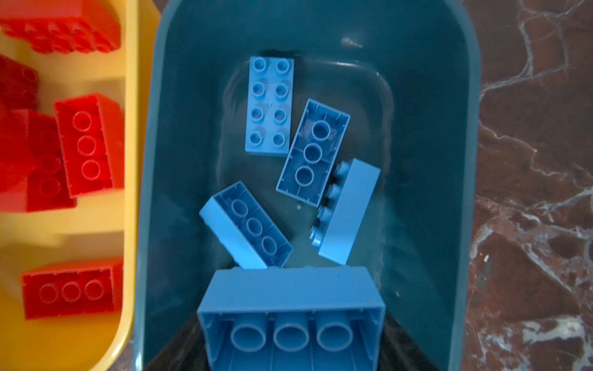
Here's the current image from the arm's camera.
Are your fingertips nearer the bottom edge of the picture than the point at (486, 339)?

no

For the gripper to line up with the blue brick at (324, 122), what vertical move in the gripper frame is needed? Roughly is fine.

6 centimeters up

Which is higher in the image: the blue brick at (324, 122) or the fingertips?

the blue brick at (324, 122)

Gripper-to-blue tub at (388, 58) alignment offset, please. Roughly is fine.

7 centimeters right and 10 centimeters up

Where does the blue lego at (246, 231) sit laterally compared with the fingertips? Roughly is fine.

3 centimeters left

